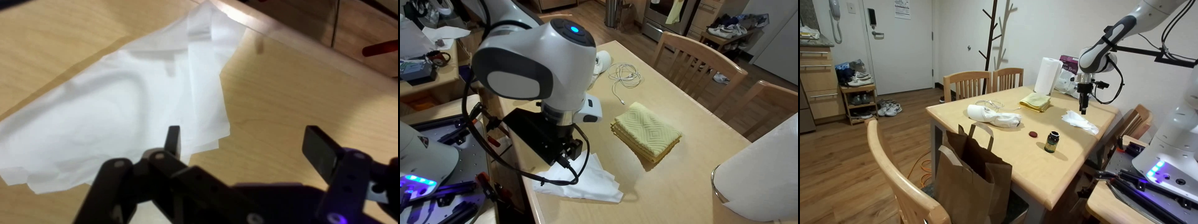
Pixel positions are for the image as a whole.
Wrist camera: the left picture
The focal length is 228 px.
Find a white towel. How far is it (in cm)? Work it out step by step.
Position in the image: (134, 99)
Edge pixels: (8, 185), (221, 69)
Size in the image = √((221 − 8)² + (185 − 69)²) = 243 px
Real size ≈ 24.1 cm
Depth = focal length × real size / size in the image = 228 × 24.1 / 243 = 22.6 cm
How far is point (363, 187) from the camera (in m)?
0.087
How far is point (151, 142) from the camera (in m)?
0.242
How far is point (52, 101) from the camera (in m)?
0.212
